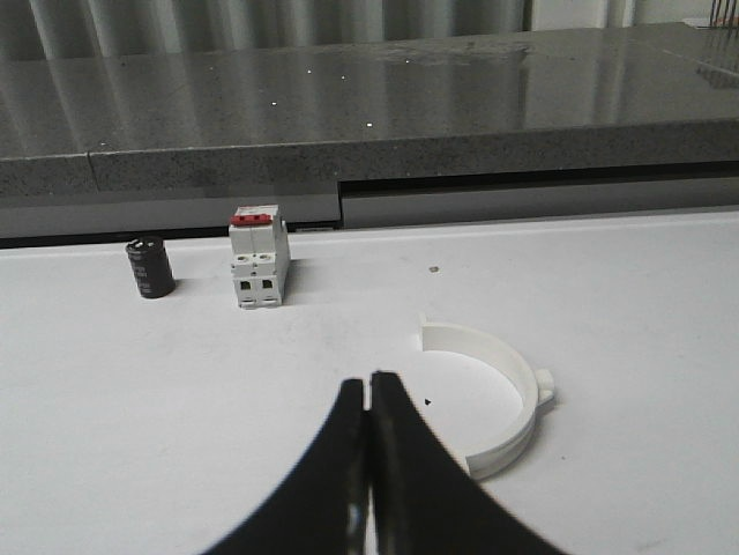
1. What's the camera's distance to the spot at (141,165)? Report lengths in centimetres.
I'd estimate 54.5 centimetres.
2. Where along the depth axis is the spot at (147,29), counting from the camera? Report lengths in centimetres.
Depth: 104.5 centimetres.
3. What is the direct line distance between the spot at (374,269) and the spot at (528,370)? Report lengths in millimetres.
Around 196 millimetres.
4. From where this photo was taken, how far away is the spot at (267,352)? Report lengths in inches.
Estimated at 16.5 inches.
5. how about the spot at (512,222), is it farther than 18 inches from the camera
yes
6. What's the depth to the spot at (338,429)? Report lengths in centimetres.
Approximately 9.1 centimetres.
